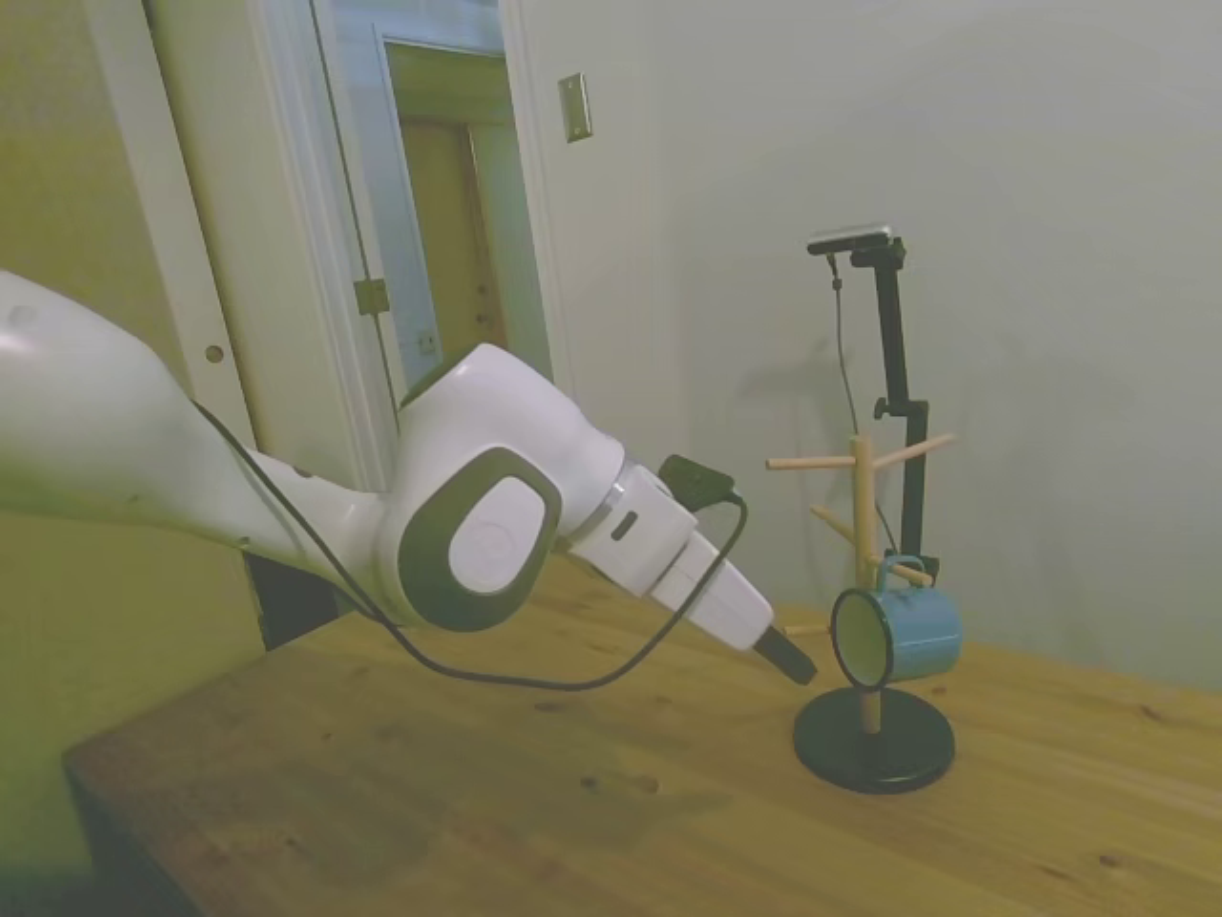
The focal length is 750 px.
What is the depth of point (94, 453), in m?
0.346
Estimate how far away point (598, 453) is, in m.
0.494
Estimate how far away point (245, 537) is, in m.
0.470
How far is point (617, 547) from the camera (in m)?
0.474
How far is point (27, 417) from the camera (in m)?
0.323
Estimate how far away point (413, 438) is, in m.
0.454
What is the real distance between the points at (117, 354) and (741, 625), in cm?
36.9
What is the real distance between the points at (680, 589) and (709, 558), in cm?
2.6
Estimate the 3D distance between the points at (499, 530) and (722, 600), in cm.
14.5
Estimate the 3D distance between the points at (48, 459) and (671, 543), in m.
0.317
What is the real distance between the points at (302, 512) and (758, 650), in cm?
32.4
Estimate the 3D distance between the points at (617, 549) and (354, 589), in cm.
18.0
